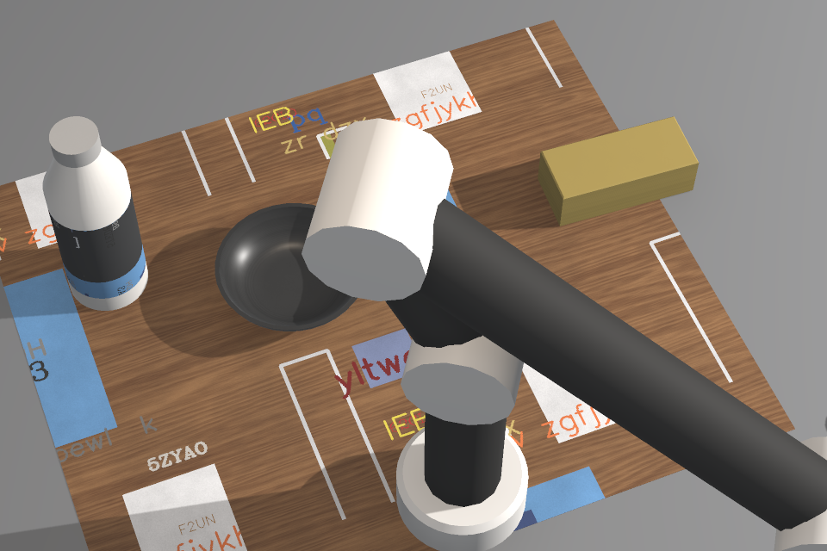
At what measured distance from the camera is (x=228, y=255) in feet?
3.948

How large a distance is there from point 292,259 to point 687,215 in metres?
0.278

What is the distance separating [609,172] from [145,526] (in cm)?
39.5

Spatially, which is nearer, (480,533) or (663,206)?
(480,533)

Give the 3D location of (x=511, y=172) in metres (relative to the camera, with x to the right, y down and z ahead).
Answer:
(0.069, -0.073, 1.267)

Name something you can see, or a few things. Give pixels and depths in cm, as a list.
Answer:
- bowl (276, 272): 121.3 cm
- bottle (94, 218): 111.4 cm

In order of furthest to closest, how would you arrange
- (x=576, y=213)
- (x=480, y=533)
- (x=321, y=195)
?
(x=576, y=213)
(x=480, y=533)
(x=321, y=195)

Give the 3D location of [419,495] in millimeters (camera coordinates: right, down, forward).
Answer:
(3, 134, 1084)

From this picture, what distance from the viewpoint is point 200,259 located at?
1224 mm

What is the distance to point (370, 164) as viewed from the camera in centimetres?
86.4

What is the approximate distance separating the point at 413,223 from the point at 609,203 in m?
0.405

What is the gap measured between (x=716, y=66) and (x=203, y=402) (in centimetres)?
46.2

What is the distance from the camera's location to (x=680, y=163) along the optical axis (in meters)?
1.230

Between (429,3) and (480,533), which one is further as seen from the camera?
(429,3)

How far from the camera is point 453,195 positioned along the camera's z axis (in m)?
1.255

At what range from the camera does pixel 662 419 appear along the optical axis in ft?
3.042

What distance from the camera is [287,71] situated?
51.94 inches

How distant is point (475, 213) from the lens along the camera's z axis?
1246 millimetres
